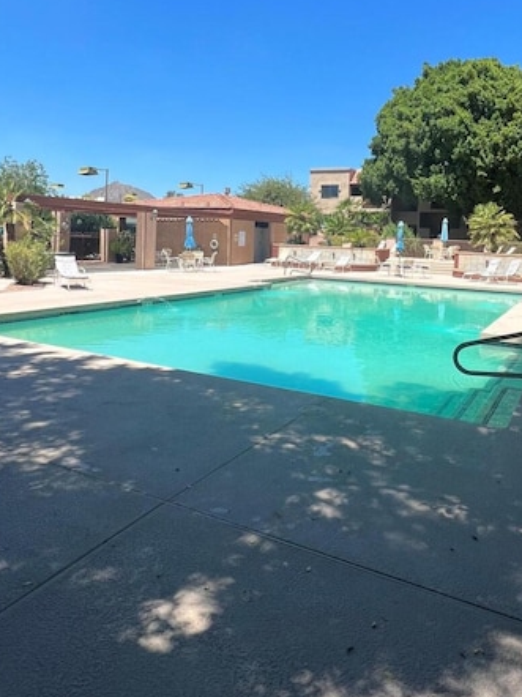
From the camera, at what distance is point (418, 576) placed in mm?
2816

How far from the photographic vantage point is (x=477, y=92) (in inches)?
1045

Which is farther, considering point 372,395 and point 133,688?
point 372,395

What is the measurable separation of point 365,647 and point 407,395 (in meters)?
5.74

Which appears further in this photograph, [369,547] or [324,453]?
[324,453]

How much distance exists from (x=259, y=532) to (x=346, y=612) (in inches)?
29.9

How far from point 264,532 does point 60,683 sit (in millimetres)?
1216

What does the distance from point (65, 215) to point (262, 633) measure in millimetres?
24108

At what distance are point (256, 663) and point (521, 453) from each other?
9.01 ft

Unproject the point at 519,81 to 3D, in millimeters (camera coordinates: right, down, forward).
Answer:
(13388, -13803, 26670)

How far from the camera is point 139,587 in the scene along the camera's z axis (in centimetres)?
279

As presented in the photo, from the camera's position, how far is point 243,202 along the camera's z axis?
28789 mm

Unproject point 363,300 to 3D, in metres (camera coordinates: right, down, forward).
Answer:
(3.12, -1.55, 17.00)

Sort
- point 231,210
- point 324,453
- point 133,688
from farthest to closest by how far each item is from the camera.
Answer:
point 231,210 → point 324,453 → point 133,688

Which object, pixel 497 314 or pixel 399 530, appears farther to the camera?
pixel 497 314

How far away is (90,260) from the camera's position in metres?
26.2

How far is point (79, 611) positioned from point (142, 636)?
0.33 meters

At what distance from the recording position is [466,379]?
8.29 metres

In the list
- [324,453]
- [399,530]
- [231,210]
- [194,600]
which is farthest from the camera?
[231,210]

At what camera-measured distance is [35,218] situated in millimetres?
18765

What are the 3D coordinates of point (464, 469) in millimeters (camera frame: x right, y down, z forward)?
(1400, 782, 4012)

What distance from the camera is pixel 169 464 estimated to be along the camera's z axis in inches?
162

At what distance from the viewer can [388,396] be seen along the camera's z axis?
7.82 meters
